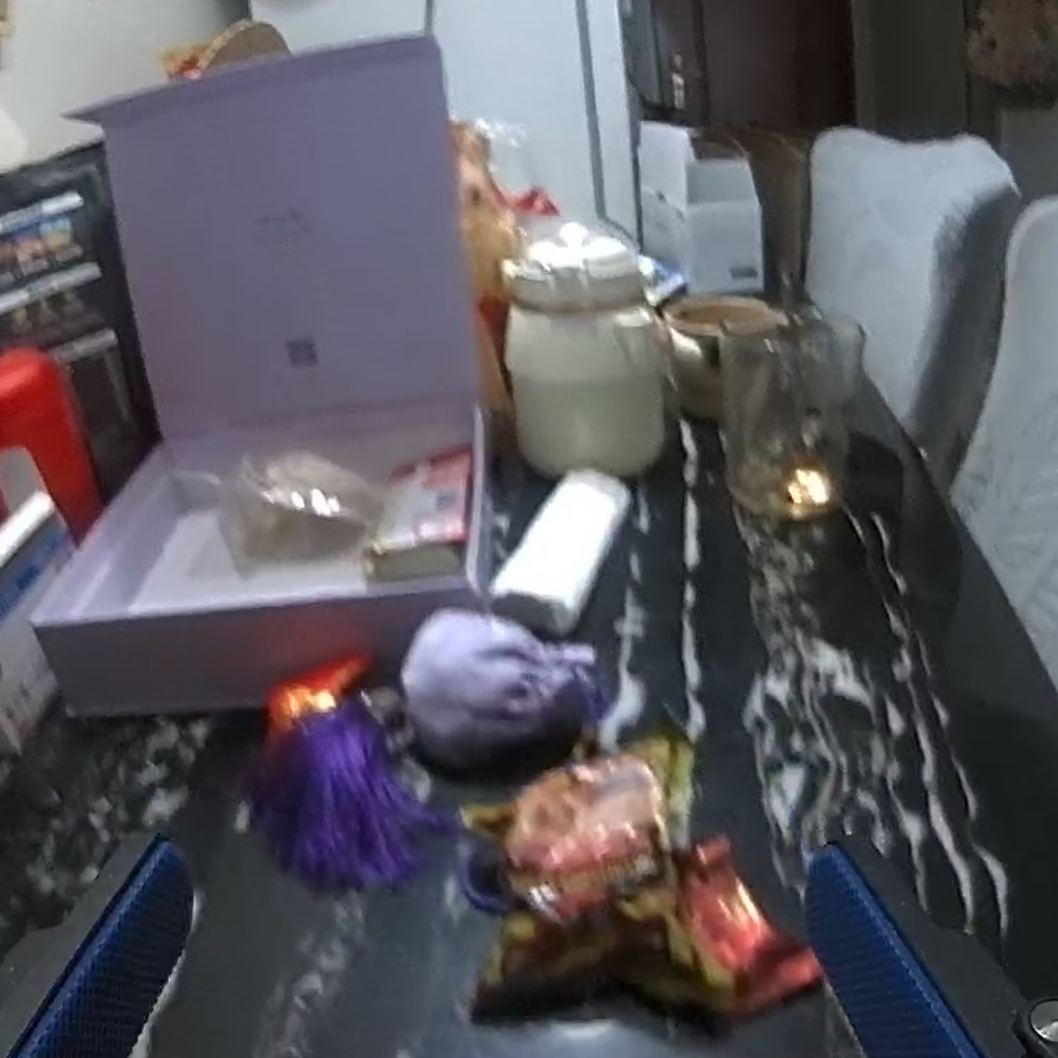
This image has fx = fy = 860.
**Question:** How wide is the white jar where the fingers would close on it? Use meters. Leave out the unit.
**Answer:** 0.094

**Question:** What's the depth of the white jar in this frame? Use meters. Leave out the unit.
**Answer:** 0.482

